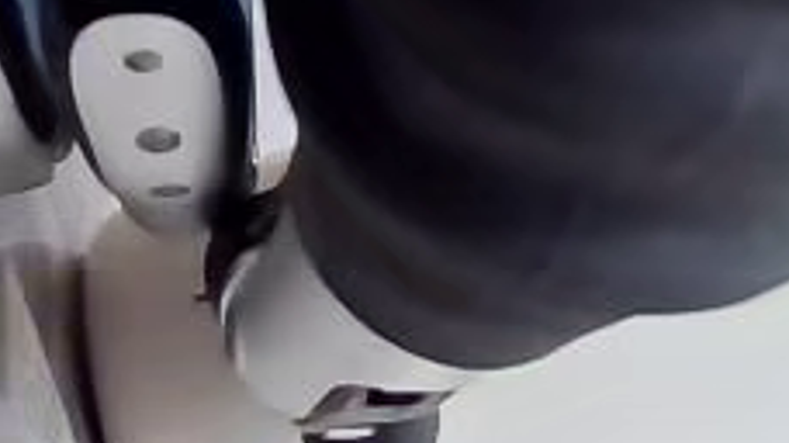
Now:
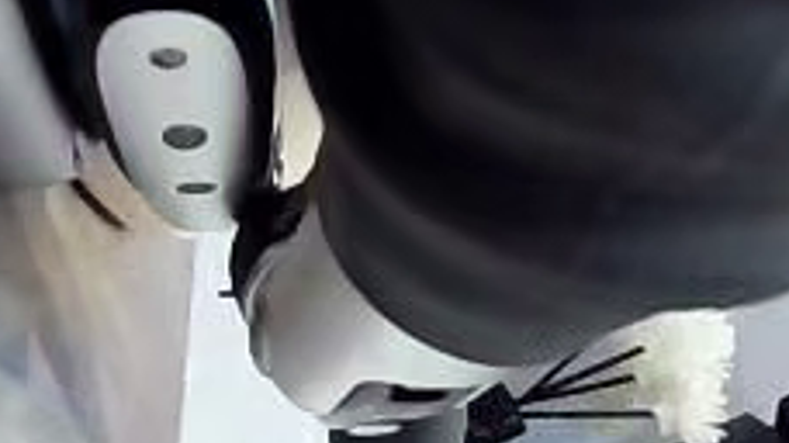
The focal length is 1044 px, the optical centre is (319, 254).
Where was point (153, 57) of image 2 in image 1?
moved
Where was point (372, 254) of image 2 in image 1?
on the gripper
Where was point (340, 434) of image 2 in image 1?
on the gripper
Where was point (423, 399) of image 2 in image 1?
on the gripper
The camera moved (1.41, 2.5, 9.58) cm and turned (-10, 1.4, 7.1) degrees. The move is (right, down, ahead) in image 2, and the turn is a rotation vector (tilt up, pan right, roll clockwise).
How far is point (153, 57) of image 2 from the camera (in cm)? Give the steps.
In image 1: it moved, so can't triangulate
Estimated depth ≈ 10.3 cm
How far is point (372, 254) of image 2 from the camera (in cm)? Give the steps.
In image 1: it moves with the camera, so can't triangulate
Estimated depth ≈ 7.9 cm
